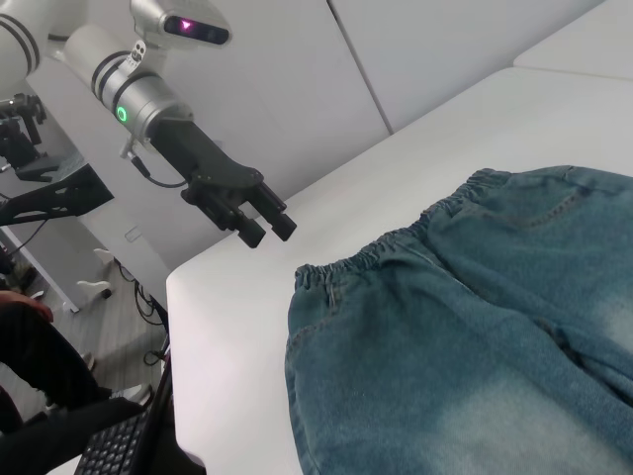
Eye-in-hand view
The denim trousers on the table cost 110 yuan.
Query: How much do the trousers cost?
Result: 110 yuan
Query: Based on this photo, what's the distance between the waist at (396, 247) and the spot at (61, 270)? (in cm) Tell me briefly.
Result: Close to 290.2 cm.
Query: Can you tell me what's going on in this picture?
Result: A pair of blue denim trousers with a gathered elastic waistband lies on a white table, with a robot arm and its black gripper reaching over from the upper left.
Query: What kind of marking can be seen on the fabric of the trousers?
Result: Faded, lighter patches
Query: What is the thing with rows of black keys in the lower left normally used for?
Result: Typing on a computer
